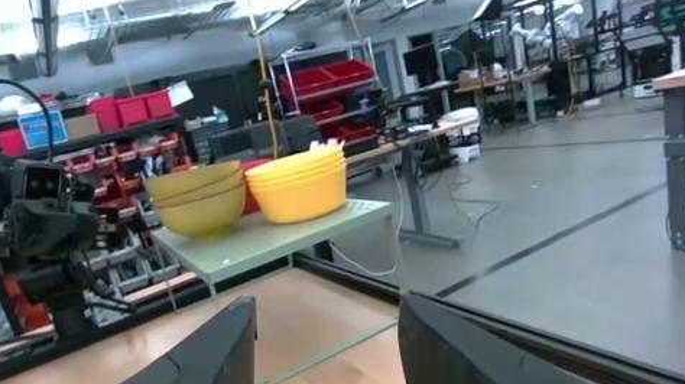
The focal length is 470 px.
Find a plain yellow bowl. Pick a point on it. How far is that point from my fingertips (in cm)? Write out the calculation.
Where the fingertips would meet: pixel (323, 313), depth ~ 10.9 cm
Plain yellow bowl: pixel (200, 218), depth ~ 52.9 cm
Forward = object depth - fingertip depth = 52.9 - 10.9 = 42.0 cm
Right of the fingertips ~ -9.8 cm
Down from the fingertips ~ -3.5 cm
Total distance = sqrt(forward**2 + right**2 + down**2) = sqrt(42.0**2 + (-9.8)**2 + (-3.5)**2) = 43.3 cm
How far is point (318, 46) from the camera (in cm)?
483.7
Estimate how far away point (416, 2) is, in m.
4.872
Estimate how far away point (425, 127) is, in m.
2.902
